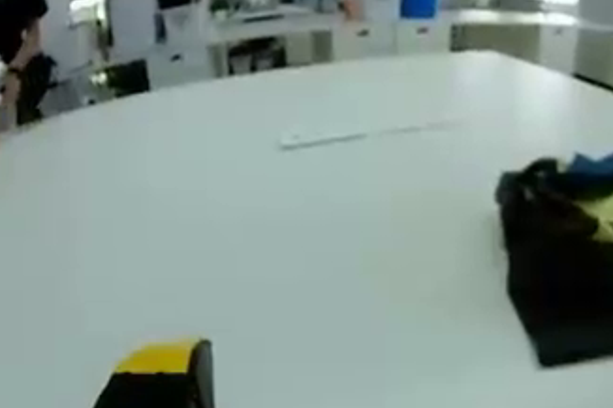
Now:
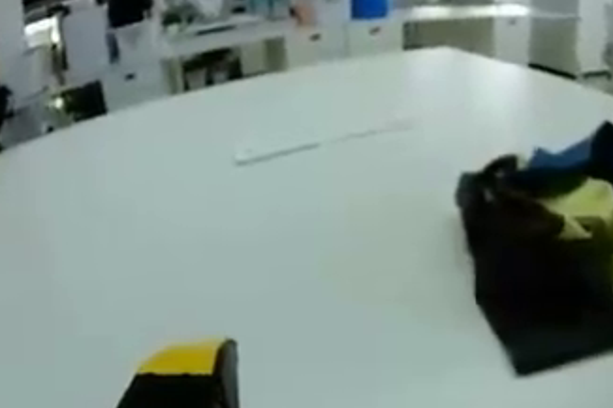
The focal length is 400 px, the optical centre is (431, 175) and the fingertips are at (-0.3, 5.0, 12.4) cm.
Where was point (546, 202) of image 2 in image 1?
[583, 204]
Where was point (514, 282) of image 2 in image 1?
[547, 278]
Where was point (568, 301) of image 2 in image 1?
[597, 300]
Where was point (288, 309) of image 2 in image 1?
[321, 292]
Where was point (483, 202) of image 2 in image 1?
[522, 200]
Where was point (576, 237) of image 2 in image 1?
[609, 240]
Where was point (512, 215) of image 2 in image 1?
[550, 214]
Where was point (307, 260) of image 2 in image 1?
[345, 245]
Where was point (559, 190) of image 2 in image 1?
[596, 195]
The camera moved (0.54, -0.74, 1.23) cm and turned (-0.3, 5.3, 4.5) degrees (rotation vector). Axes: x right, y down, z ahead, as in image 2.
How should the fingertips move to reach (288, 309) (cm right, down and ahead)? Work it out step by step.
Match in image 1: (321, 292)
Lens distortion: too large to triangulate
Depth ≈ 27.9 cm
Right of the camera ≈ -10.9 cm
Down from the camera ≈ 10.2 cm
From the fingertips = (right, down, depth) - fingertips = (-10.9, 10.2, 27.9) - (-0.3, 5.0, 12.4) = (-10.6, 5.2, 15.5) cm
Between the fingers? no
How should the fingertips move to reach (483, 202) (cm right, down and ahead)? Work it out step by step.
Match in image 1: (522, 200)
Lens distortion: small
With the camera's turn undone = (522, 200) rotated by (0.3, -5.3, -4.5) degrees = (485, 192)
Parallax in y = 192 - 202 = -10 px
Pixels from centre = 192 - 175 = 17 px
Depth = (focal length × move down - pixels from centre × move ahead) / parallax = (400 × (-0.74) - 17 × 1.23) / (-10) = (-296 - 20.91) / (-10) = -316.91 / (-10) = 31.7 cm
Right of the camera = (x - centre x) × depth / focal length = (483 - 431) × 31.7 / 400 = 4.1 cm
Down from the camera = (y - centre y) × depth / focal length = (202 - 175) × 31.7 / 400 = 2.1 cm
From the fingertips = (right, down, depth) - fingertips = (4.1, 2.1, 31.7) - (-0.3, 5.0, 12.4) = (4.4, -2.9, 19.3) cm
Between the fingers? no
